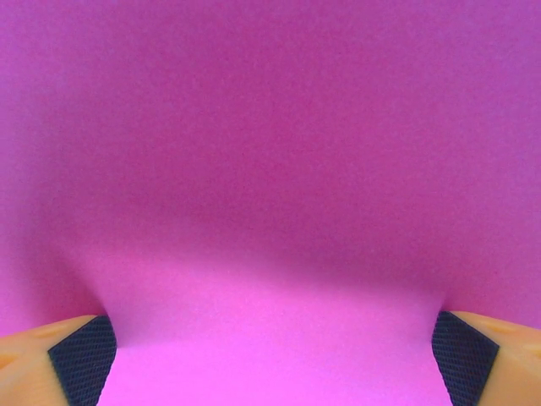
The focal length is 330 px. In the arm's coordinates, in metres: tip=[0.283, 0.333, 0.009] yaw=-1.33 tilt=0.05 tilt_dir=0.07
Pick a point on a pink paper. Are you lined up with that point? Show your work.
Pink paper: at (267, 182)
Spot straight below the gripper: (271, 329)
Gap right in the picture: about 0.000 m
Gap up in the picture: about 0.044 m
Picture right, in the arm's axes = (cos(yaw), sin(yaw)) = (cos(-1.33), sin(-1.33)) = (0.238, -0.971)
Picture up, in the arm's axes = (-sin(yaw), cos(yaw)) = (0.971, 0.238)
Move = gap right * picture right + gap up * picture up = 0.000 * (0.238, -0.971) + 0.044 * (0.971, 0.238) = (0.043, 0.010) m
Target = tip + move = (0.283, 0.333) + (0.043, 0.010) = (0.326, 0.343) m
Length of the move = sqrt(0.043^2 + 0.010^2) = 0.044 m
Lined up (within 0.02 m)? 0.044 >= 0.02, so no
